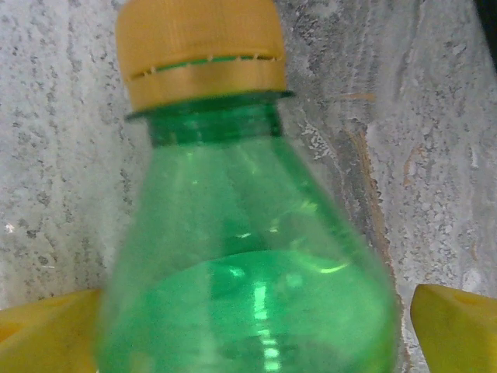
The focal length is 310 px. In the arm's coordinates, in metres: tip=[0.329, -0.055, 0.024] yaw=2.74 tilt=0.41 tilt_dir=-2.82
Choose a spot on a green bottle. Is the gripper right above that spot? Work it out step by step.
Green bottle: at (200, 306)
Spot straight below the gripper: (256, 301)
Gap right in the picture ≈ -0.018 m
Gap up in the picture ≈ 0.010 m
Picture right, in the arm's axes = (cos(yaw), sin(yaw)) = (cos(2.74), sin(2.74)) = (-0.920, 0.391)
Picture up, in the arm's axes = (-sin(yaw), cos(yaw)) = (-0.391, -0.920)
Move = gap right * picture right + gap up * picture up = -0.018 * (-0.920, 0.391) + 0.010 * (-0.391, -0.920) = (0.013, -0.016) m
New position = tip + move = (0.329, -0.055) + (0.013, -0.016) = (0.342, -0.071) m
Distance to move = sqrt(0.013^2 + (-0.016)^2) = 0.021 m
Lined up (within 0.02 m)? 0.021 >= 0.02, so no
